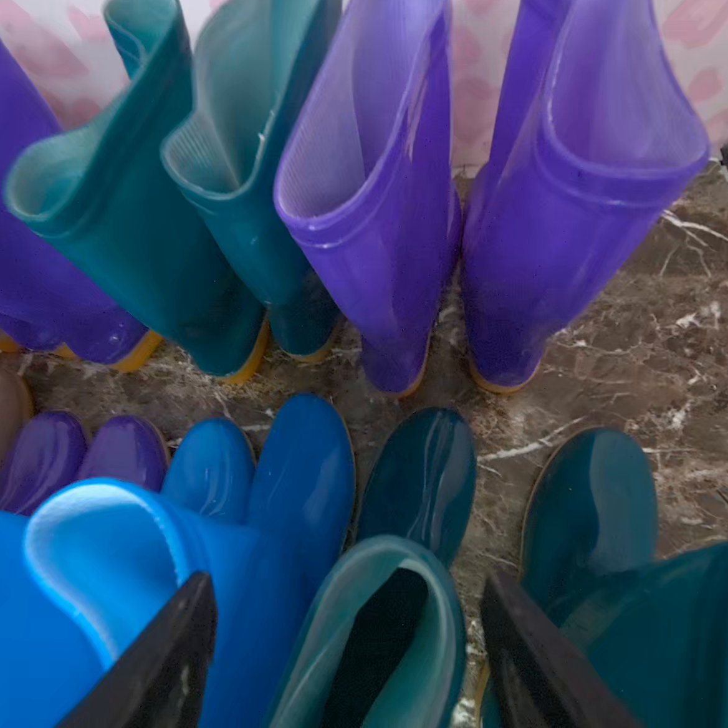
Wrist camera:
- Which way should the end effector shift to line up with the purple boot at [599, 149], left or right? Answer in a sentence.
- Relative to my fingers, the purple boot at [599, 149] is on my right.
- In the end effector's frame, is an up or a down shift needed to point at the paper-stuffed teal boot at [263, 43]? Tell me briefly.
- Shift up.
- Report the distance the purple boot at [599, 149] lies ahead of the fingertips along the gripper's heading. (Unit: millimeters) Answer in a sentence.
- Projected onto the approach axis, the distance from the fingertips to the purple boot at [599, 149] comes to 113 mm.
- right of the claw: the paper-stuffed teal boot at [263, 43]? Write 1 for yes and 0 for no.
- 0
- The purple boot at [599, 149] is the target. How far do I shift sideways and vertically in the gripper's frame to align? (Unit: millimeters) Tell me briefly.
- Move 96 mm right and 82 mm up.
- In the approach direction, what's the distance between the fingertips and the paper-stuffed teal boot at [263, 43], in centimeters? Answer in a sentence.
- The gripper's remaining advance to be level with the paper-stuffed teal boot at [263, 43] is 20.1 cm.
